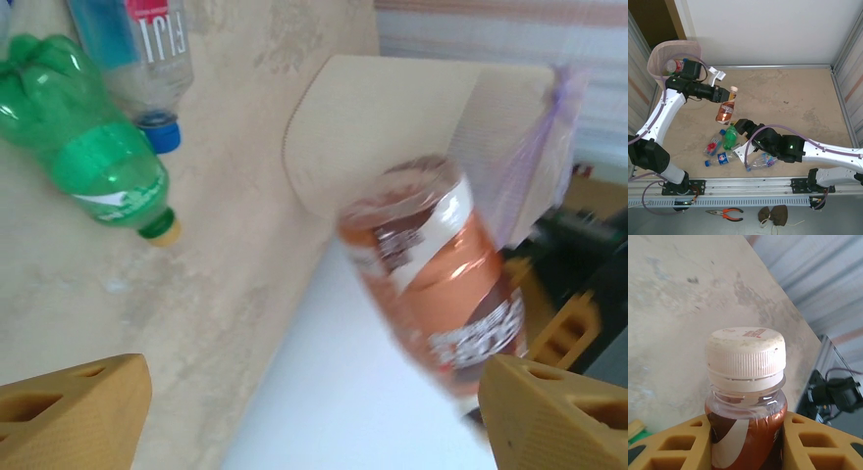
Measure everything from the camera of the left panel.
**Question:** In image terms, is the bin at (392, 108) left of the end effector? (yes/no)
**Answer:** No

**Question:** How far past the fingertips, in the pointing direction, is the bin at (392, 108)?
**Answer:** Around 15.7 inches

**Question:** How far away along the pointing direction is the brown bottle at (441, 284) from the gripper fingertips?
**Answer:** Around 2.1 inches

